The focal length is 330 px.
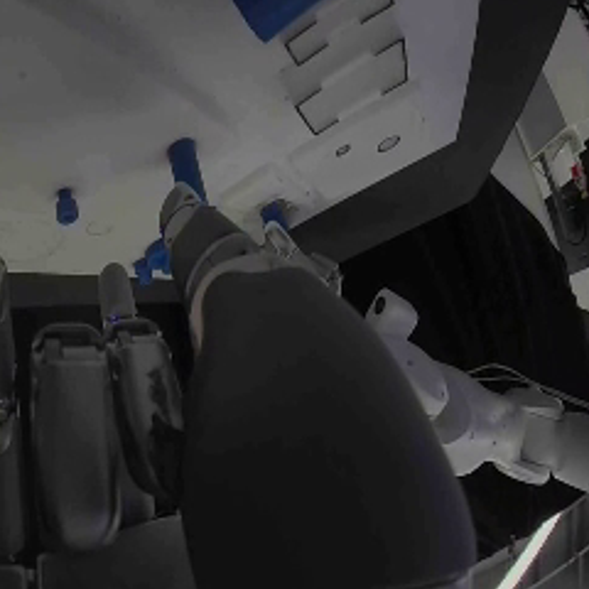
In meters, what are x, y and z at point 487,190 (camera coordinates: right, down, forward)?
(0.907, -0.382, 1.426)

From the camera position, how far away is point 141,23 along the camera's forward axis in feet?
0.357

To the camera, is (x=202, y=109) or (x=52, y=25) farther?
(x=202, y=109)

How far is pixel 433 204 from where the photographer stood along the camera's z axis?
0.610 meters

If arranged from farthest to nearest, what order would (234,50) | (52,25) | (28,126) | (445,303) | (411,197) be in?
1. (445,303)
2. (411,197)
3. (234,50)
4. (28,126)
5. (52,25)

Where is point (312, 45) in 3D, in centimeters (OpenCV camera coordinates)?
(1.4, -9.7, 14.8)

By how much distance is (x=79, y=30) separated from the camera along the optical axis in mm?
87

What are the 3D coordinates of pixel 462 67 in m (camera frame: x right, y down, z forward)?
(0.139, -0.140, 0.230)

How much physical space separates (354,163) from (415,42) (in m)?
0.126

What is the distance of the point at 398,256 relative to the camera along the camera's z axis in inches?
48.72

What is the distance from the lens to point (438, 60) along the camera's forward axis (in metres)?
0.212

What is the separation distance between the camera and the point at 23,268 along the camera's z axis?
222mm

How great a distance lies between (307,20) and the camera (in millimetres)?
135

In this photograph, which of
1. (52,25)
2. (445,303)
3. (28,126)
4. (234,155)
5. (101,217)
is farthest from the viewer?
(445,303)

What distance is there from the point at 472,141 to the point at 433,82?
0.633 ft

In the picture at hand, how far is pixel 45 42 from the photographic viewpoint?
8.2 centimetres

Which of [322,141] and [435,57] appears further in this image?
[322,141]

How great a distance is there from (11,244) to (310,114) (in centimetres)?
22.7

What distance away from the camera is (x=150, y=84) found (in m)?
0.127

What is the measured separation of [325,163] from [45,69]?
0.746 feet

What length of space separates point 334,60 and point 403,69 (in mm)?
48

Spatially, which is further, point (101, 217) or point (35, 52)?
point (101, 217)

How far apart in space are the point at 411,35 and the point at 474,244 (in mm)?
1408
